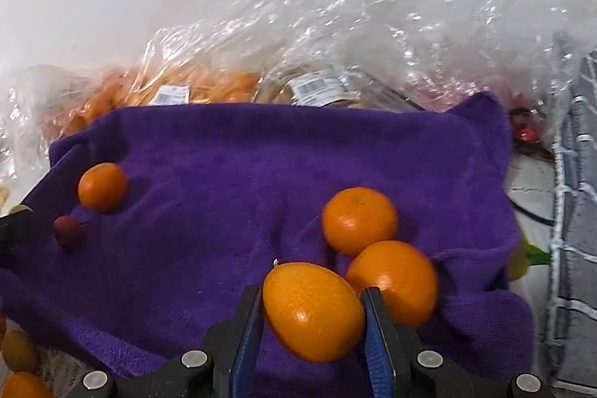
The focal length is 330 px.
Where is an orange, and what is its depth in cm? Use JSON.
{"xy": [315, 313], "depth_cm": 9.8}
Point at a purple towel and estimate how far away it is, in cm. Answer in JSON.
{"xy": [231, 186], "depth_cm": 23.5}
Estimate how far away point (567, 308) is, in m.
0.12
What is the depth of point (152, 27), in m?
0.33
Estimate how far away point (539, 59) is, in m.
0.18
